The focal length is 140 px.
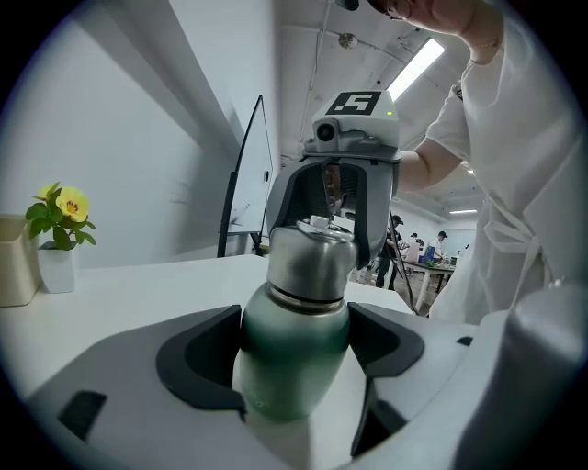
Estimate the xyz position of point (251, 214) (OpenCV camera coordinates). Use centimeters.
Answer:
(-36.4, -18.8, 115.6)

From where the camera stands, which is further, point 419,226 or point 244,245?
point 419,226

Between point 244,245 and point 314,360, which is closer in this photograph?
point 314,360

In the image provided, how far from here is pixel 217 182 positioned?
100.3 centimetres

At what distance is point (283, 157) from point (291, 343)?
185.22 inches

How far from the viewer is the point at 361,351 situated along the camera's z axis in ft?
0.249

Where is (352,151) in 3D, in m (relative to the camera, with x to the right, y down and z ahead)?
(0.059, -0.085, 0.121)

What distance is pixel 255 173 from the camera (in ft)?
3.402

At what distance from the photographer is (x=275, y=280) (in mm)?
83

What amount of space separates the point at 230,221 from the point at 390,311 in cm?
74.1

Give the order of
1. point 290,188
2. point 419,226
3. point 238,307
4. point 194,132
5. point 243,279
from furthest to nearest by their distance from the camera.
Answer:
point 419,226
point 194,132
point 243,279
point 290,188
point 238,307

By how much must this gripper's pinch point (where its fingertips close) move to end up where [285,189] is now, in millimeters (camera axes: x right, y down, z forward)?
(-16, -97, 14)

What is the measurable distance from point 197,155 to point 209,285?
85.5 centimetres

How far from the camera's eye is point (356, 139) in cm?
11.3

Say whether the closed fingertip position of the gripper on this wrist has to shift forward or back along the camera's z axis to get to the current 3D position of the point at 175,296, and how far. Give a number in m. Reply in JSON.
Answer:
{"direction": "forward", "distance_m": 0.075}

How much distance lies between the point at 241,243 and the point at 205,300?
6.395 feet

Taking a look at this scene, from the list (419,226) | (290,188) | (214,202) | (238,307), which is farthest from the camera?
(419,226)

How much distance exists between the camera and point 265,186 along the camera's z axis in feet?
5.362

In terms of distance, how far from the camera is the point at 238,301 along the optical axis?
22.8 centimetres

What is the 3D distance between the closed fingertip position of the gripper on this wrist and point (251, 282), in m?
0.252

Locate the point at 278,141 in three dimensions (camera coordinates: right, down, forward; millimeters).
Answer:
(-346, -2216, 2876)

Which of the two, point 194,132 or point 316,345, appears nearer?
point 316,345

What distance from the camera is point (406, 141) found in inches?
90.10

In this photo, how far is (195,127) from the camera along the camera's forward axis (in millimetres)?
576

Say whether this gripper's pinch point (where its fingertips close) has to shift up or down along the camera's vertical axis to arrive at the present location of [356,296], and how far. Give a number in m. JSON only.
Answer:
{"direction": "down", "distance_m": 0.140}

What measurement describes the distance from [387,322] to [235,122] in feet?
3.949

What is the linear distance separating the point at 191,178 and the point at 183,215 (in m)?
0.229
